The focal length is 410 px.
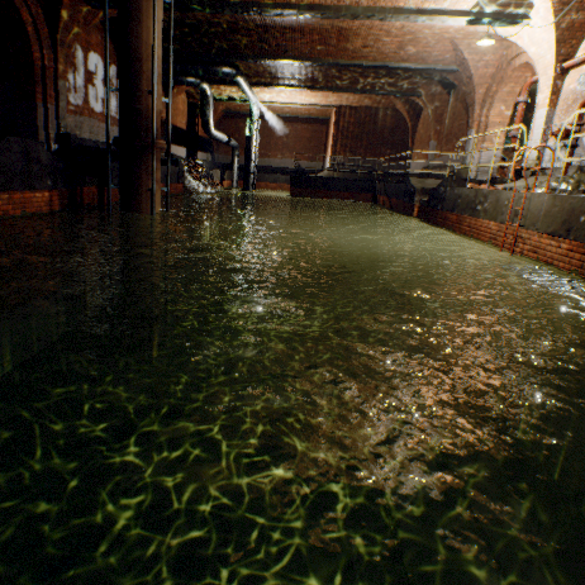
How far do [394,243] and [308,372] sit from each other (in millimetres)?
9041

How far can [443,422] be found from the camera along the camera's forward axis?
8848mm

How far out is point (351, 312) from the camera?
1632 centimetres

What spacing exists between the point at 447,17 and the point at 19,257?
470 inches

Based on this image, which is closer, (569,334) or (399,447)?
(569,334)

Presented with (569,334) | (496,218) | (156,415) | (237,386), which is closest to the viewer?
(569,334)

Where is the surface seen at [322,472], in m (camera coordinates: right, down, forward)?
(0.52, 3.35, 7.74)

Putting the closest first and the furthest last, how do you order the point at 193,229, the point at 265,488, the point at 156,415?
the point at 265,488
the point at 156,415
the point at 193,229

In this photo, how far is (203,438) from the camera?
26.7 feet

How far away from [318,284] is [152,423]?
1359 cm

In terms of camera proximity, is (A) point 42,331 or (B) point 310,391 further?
(B) point 310,391

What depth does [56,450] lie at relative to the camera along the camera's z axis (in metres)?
6.91

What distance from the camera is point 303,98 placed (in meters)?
24.3

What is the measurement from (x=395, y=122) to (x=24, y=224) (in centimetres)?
2298

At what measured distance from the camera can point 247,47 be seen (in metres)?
15.0

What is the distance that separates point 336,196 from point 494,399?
1763 centimetres

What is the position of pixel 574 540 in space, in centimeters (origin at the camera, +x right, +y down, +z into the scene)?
(374, 331, 590)

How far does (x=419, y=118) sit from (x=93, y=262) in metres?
21.2

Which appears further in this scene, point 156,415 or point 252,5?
point 252,5

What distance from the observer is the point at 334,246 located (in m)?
25.2

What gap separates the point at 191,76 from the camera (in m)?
18.2

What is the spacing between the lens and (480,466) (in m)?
7.50

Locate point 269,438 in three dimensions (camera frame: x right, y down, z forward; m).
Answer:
(-0.51, 2.96, 8.31)
